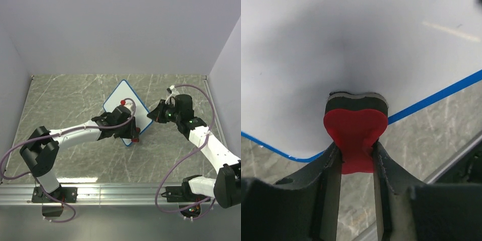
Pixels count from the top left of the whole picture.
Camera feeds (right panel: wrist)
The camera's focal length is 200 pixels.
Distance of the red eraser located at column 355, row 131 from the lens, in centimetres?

Somewhere near 12.5 centimetres.

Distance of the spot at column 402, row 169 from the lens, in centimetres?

Somewhere near 9.3 centimetres.

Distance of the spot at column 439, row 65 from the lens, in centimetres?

Somewhere near 10.0 centimetres.

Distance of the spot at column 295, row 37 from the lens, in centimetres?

Somewhere near 10.6 centimetres.

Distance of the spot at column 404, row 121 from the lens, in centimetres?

Somewhere near 29.4 centimetres.

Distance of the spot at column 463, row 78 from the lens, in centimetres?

Somewhere near 10.3 centimetres.

